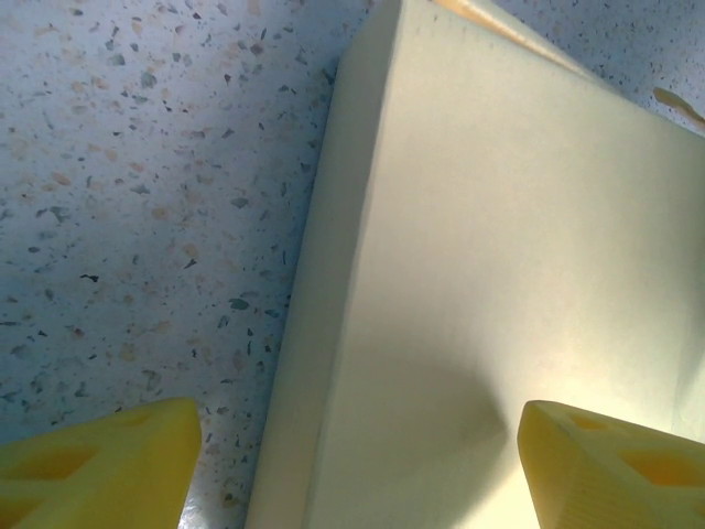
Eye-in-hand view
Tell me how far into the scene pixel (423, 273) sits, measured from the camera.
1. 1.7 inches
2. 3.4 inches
2
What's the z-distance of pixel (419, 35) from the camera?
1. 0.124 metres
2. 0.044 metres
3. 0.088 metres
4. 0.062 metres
3
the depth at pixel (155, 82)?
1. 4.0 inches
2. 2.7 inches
1
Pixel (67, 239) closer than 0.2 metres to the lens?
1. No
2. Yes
2
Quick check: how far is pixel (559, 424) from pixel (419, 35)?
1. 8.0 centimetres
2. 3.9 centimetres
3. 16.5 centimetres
1
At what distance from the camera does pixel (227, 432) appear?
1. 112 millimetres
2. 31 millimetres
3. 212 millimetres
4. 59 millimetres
1
